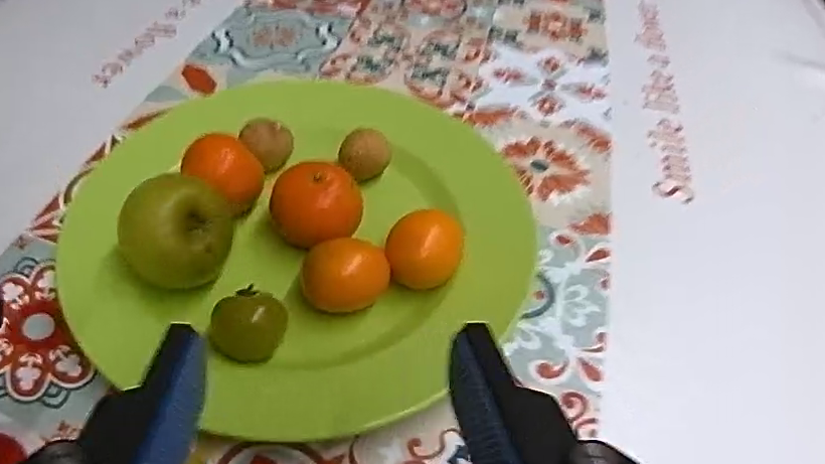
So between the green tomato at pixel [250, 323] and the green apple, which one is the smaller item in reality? green tomato
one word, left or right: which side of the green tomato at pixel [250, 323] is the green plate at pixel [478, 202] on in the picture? right
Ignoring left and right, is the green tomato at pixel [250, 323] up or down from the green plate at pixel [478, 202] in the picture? down
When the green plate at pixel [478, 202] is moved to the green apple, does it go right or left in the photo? left
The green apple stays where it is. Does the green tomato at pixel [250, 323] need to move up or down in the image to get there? up
